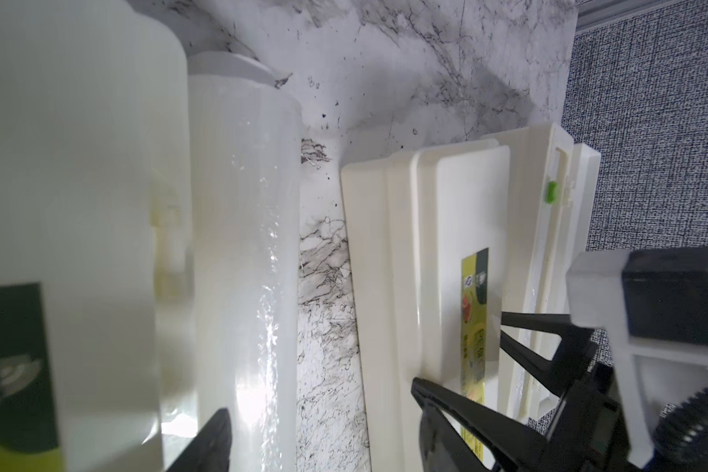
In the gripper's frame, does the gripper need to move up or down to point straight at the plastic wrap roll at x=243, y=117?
Up
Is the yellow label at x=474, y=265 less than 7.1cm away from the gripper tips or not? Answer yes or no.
No
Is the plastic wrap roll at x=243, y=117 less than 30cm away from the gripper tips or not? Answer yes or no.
Yes
